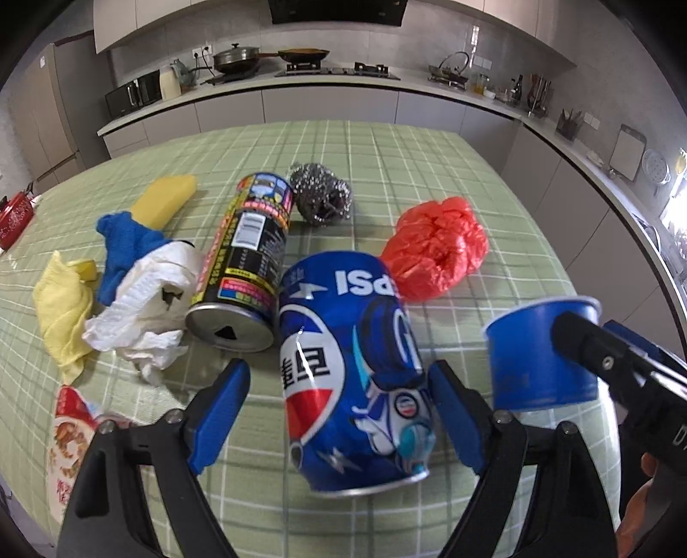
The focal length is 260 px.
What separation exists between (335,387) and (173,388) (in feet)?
0.389

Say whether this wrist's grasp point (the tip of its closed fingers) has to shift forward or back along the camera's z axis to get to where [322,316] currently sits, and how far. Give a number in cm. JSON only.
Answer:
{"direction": "back", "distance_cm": 2.4}

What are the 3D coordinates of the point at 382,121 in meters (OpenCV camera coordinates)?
(0.274, -0.992, 1.277)

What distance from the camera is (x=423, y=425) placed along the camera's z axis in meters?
0.085

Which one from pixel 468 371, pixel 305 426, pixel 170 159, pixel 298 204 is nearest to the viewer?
pixel 305 426

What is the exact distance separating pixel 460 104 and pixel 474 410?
170.0cm

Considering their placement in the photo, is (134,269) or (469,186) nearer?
(134,269)

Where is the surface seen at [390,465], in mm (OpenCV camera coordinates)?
(19, 59, 73)

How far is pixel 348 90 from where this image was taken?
1.120 meters

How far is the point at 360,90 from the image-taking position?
3.669ft

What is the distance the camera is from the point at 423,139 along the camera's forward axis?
0.366 m

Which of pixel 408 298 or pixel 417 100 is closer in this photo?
pixel 408 298

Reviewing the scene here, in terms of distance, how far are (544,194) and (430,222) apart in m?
1.558

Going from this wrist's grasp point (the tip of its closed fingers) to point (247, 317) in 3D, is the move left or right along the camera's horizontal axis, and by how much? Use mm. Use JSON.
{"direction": "left", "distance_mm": 43}

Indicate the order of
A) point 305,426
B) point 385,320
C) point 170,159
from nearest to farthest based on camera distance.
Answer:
1. point 305,426
2. point 385,320
3. point 170,159

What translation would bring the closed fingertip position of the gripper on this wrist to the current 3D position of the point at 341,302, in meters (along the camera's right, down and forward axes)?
(0.003, -0.030, -0.021)

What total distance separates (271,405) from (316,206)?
0.486 ft

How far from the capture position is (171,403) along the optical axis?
131 mm

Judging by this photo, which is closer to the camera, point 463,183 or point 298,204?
point 298,204

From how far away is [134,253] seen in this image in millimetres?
154

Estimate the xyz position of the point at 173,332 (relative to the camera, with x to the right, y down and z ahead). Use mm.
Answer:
(-90, 22, 124)

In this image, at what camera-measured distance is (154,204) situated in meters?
0.215

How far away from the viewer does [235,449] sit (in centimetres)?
12.0

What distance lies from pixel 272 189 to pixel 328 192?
0.145ft

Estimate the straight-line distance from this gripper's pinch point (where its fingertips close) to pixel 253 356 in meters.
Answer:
0.056

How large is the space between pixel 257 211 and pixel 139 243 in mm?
103

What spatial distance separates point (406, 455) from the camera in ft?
0.249
